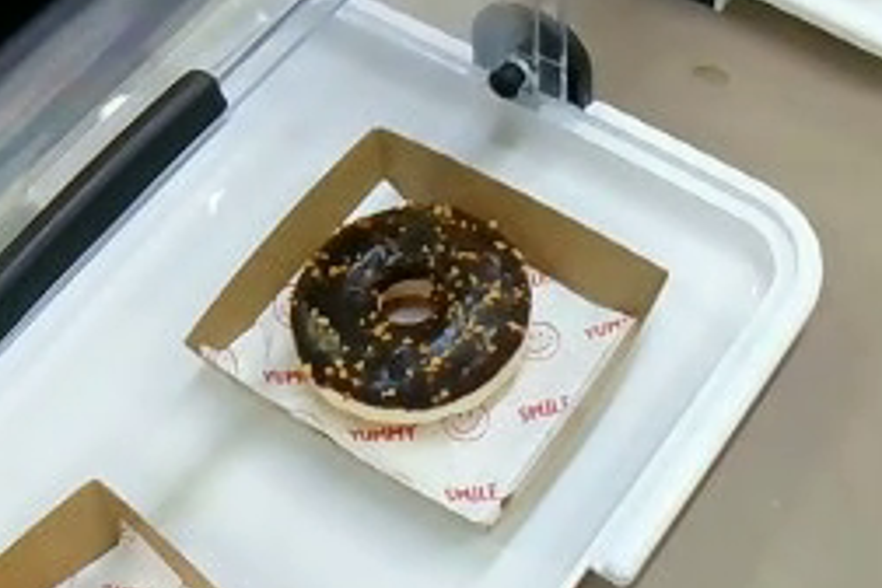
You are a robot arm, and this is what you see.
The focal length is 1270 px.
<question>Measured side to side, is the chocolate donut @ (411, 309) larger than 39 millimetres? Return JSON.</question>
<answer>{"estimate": true}</answer>
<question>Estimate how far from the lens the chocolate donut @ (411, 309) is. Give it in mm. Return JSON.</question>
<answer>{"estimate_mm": 485}</answer>
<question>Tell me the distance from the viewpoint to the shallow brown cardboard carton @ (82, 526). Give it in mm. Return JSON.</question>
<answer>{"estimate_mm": 455}</answer>
